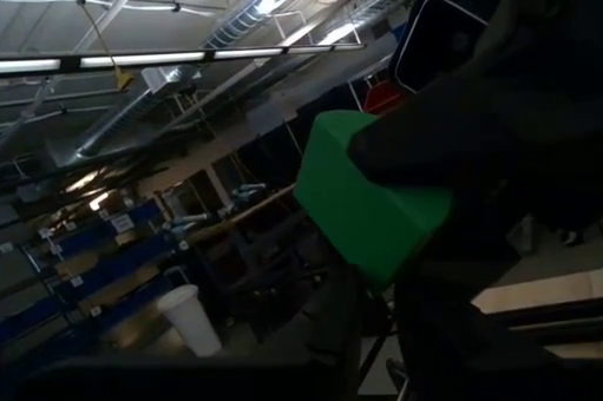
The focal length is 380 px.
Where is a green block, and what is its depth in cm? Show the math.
Pixel: (378, 222)
Opposite edges: (311, 139), (419, 248)
Apparent size = sqrt((419 - 311)**2 + (248 - 139)**2) = 153 px
Actual size ~ 3.8 cm
Distance = focal length * actual size / apparent size = 380 * 3.8 / 153 = 9.4 cm
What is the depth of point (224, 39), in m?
3.766
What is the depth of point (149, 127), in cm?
457.6
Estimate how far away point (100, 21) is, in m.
2.998
